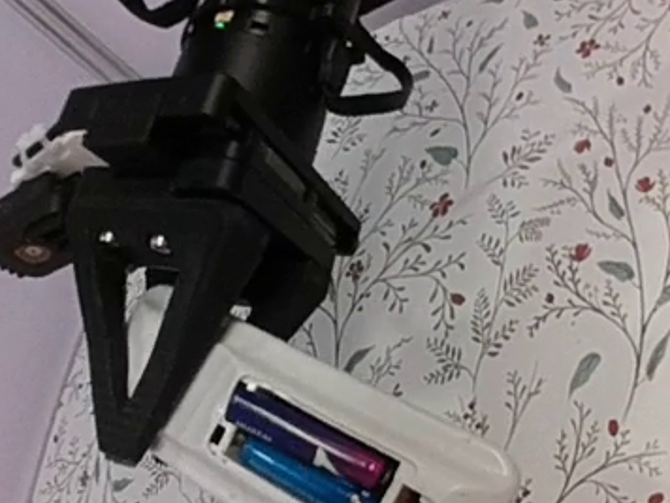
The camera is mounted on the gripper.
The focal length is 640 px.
depth at the spot at pixel (347, 183): 519 mm.
viewer distance to the spot at pixel (469, 104): 478 mm.
camera range to the spot at pixel (614, 200): 349 mm.
measured depth of the spot at pixel (181, 230): 171 mm.
